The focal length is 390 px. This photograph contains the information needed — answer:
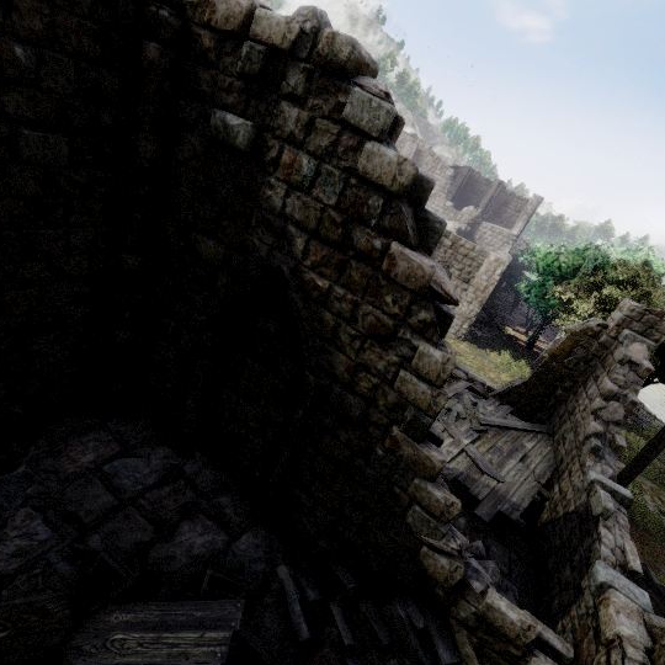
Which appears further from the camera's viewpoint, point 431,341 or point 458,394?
point 458,394

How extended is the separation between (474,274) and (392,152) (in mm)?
22280

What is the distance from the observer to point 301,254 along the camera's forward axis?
5.27 metres

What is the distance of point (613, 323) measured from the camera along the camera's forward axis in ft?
39.0

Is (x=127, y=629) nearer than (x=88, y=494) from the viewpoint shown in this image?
Yes

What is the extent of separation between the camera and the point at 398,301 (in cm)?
484

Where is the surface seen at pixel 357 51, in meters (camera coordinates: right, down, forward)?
(0.29, -3.13, 4.38)

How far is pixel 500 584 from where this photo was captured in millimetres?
7036

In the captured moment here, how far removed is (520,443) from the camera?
11399 millimetres

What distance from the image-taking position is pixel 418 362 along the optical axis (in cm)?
487

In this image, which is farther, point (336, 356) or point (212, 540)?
point (212, 540)

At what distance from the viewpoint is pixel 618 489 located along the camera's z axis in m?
8.08

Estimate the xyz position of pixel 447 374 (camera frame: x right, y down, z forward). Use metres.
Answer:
(1.40, 0.51, 4.74)

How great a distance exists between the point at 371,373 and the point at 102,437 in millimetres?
5148

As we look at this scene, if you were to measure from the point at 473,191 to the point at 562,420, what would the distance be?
45076mm

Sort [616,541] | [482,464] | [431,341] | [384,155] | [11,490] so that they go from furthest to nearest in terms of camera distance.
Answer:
1. [482,464]
2. [616,541]
3. [11,490]
4. [431,341]
5. [384,155]

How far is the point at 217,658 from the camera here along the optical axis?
13.9ft

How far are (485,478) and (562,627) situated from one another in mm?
3618

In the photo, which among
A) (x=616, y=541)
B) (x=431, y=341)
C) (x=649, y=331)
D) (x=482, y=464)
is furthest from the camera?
(x=649, y=331)

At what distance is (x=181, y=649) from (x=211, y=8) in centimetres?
751

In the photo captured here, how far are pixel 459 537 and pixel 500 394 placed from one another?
9.53 m

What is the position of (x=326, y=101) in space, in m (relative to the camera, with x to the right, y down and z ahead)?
(-0.06, -2.72, 4.64)

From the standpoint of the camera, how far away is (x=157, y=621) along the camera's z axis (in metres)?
4.67
